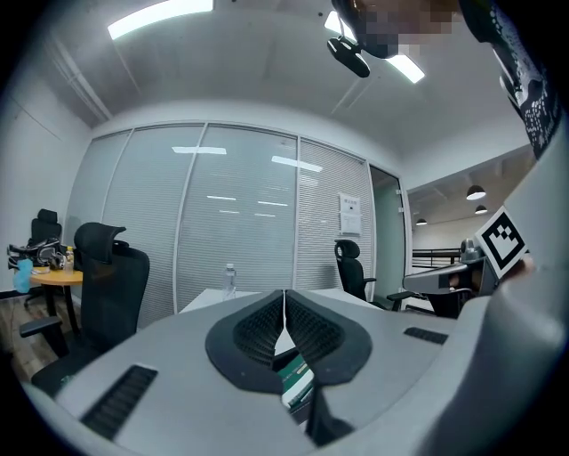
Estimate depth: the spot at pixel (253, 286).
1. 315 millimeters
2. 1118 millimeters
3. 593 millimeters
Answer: 2
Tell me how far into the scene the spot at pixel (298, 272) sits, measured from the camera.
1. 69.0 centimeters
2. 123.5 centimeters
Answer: 2
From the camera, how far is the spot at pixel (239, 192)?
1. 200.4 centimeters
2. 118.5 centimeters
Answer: 2
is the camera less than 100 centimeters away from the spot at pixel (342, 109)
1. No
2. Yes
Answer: 1
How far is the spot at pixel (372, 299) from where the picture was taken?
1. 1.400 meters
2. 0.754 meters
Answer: 1
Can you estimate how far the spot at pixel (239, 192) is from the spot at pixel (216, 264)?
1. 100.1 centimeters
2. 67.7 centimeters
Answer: 2
